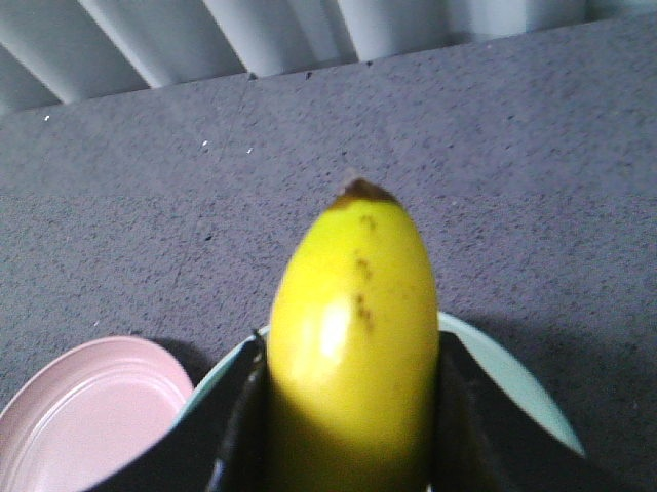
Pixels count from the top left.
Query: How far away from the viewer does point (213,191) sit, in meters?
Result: about 0.48 m
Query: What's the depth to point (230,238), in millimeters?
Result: about 436 mm
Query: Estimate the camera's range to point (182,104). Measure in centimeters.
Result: about 57 cm
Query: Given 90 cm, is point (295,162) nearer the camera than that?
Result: yes
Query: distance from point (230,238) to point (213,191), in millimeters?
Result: about 65 mm
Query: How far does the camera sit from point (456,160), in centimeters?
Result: about 39 cm
